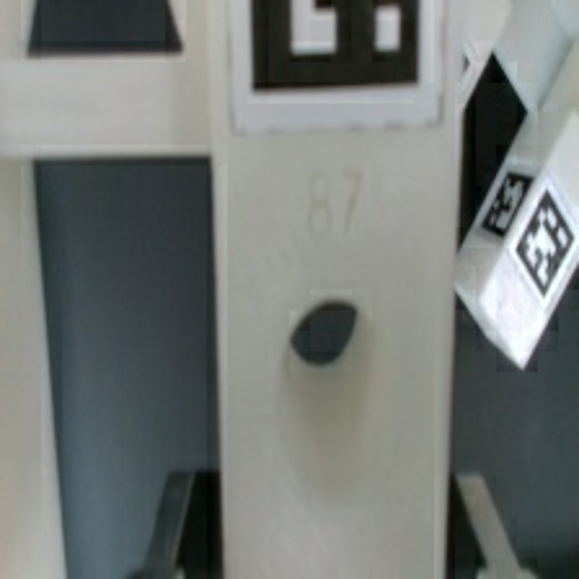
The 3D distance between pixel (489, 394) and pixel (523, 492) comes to 39 millimeters.
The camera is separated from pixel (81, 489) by 208 millimeters.
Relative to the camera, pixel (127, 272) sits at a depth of 198 millimeters.
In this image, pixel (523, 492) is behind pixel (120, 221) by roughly 30 millimeters.
